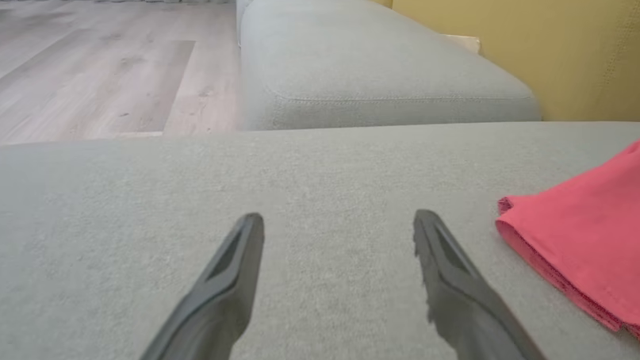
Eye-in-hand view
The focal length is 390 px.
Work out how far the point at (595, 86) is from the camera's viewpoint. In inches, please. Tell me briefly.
The range from the camera to the point at (595, 86) is 26.8 inches.
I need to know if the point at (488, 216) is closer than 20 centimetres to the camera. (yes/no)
No
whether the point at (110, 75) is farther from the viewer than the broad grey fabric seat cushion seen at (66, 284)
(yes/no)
Yes
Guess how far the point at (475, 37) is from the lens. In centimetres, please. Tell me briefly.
Along the camera's viewing axis, the point at (475, 37) is 101.7 centimetres out.
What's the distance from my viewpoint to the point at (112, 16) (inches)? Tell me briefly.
The camera is separated from the point at (112, 16) by 110.0 inches.
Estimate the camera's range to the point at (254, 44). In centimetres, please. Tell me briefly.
Measured from the camera, the point at (254, 44) is 96.7 centimetres away.
